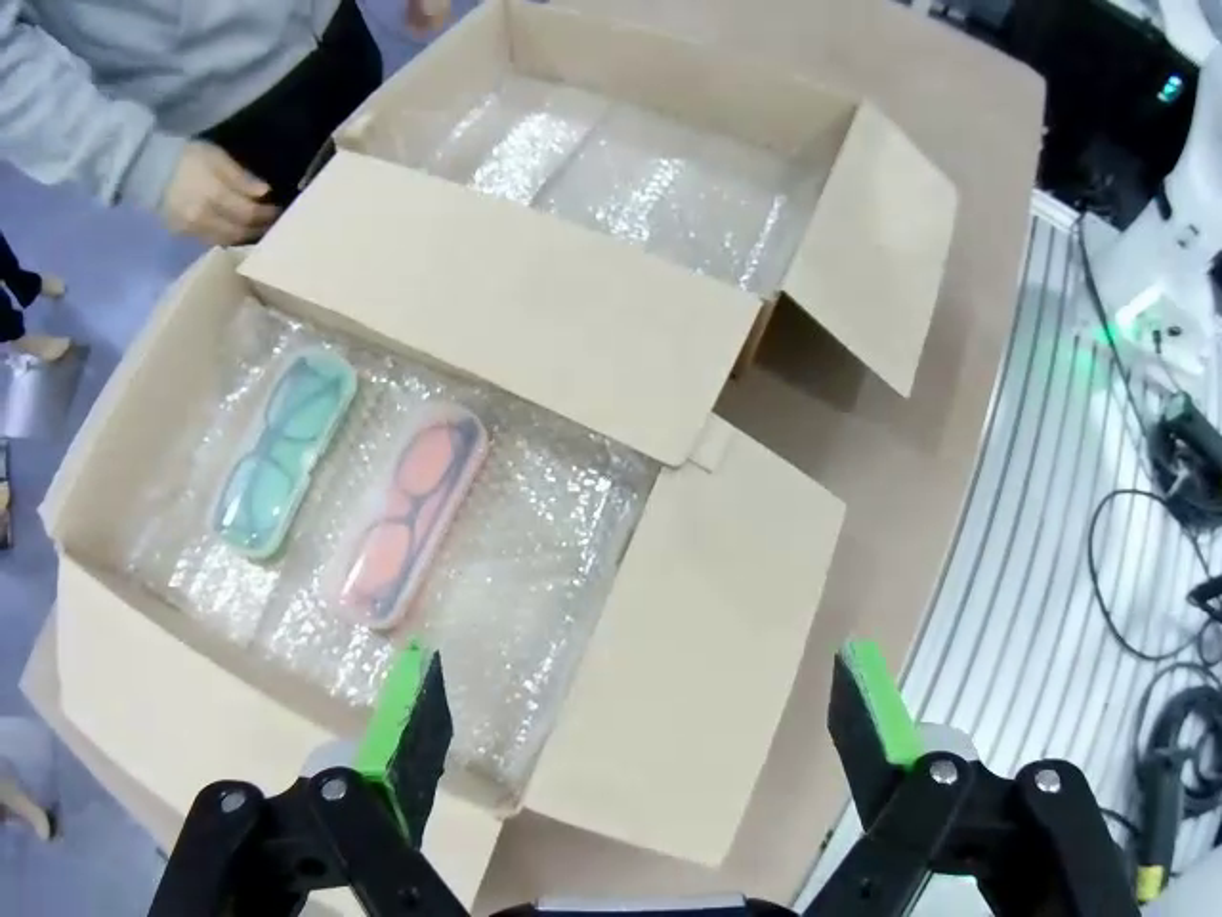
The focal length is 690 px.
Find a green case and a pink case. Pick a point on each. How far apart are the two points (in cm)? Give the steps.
Green case: pixel (283, 455), depth ~ 44.5 cm
Pink case: pixel (413, 511), depth ~ 47.1 cm
Difference across the image ~ 9.7 cm
Depth difference = 47.1 - 44.5 = 2.6 cm
Total distance = sqrt(difference across the image**2 + depth difference**2) = sqrt(9.7**2 + 2.6**2) = 10.0 cm
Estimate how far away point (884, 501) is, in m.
0.48
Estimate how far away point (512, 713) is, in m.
0.42
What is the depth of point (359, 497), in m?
0.47
